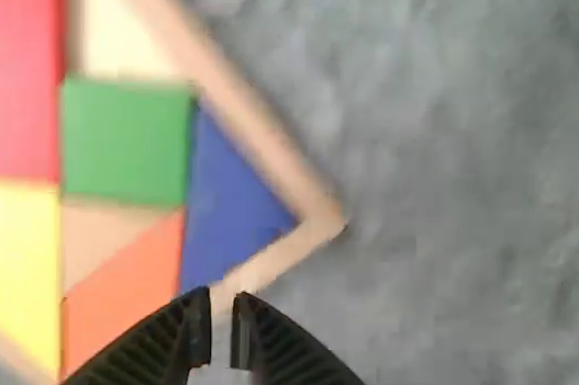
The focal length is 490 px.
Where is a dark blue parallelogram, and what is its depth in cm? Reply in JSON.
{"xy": [227, 211], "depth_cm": 15.8}
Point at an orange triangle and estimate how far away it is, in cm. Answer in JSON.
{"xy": [114, 298], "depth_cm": 16.6}
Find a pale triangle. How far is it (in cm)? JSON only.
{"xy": [114, 35], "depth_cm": 14.0}
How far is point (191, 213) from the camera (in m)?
0.157
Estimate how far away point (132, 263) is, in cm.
16.2
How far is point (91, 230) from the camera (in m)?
0.157
